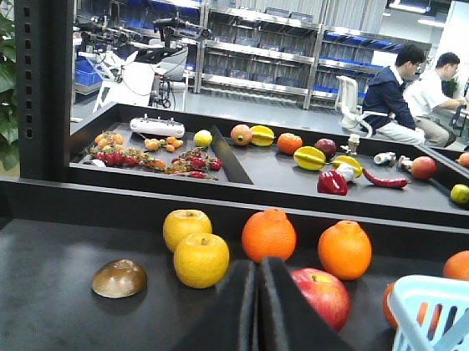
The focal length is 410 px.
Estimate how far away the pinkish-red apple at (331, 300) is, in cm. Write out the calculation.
Actual size ~ 8.2 cm
Edges: (306, 268), (346, 319)
Size in pixels = sqrt((346 - 306)**2 + (319 - 268)**2) = 65 px
Depth = focal length * actual size / size in pixels = 410 * 8.2 / 65 = 51.7 cm
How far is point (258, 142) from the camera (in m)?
1.486
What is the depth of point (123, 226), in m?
0.757
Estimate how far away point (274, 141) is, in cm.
155.7
